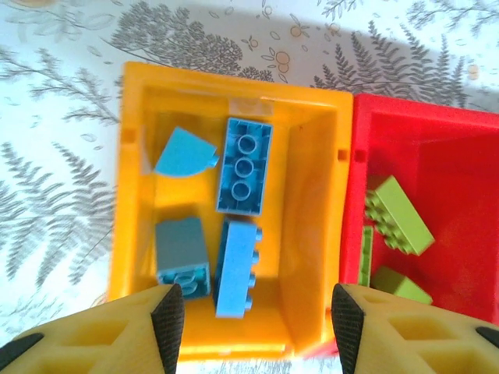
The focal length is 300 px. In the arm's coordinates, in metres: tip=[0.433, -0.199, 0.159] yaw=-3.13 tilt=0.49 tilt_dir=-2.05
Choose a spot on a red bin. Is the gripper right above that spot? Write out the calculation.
Red bin: at (437, 140)
Going straight down, the gripper lands at: (211, 230)
Gap right in the image ≈ 0.177 m
Gap up in the image ≈ 0.066 m
Image right, in the arm's axes = (cos(yaw), sin(yaw)) = (cos(-3.13), sin(-3.13)) = (-1.000, -0.012)
Image up, in the arm's axes = (-sin(yaw), cos(yaw)) = (0.012, -1.000)
Move = gap right × image right + gap up × image up = 0.177 × (-1.000, -0.012) + 0.066 × (0.012, -1.000) = (-0.176, -0.068) m
Target = tip + move = (0.433, -0.199) + (-0.176, -0.068) = (0.257, -0.267) m
Length of the move = √((-0.176)² + (-0.068)²) = 0.189 m
Lined up (within 0.02 m)? 0.189 ≥ 0.02, so no
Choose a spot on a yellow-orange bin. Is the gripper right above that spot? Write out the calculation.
Yellow-orange bin: at (129, 195)
Going straight down, the gripper lands at: (211, 230)
Gap right in the image ≈ -0.047 m
Gap up in the image ≈ 0.032 m
Image right, in the arm's axes = (cos(yaw), sin(yaw)) = (cos(-3.13), sin(-3.13)) = (-1.000, -0.012)
Image up, in the arm's axes = (-sin(yaw), cos(yaw)) = (0.012, -1.000)
Move = gap right × image right + gap up × image up = -0.047 × (-1.000, -0.012) + 0.032 × (0.012, -1.000) = (0.047, -0.031) m
Target = tip + move = (0.433, -0.199) + (0.047, -0.031) = (0.480, -0.230) m
Length of the move = √(0.047² + (-0.031)²) = 0.056 m
Lined up (within 0.02 m)? 0.056 ≥ 0.02, so no
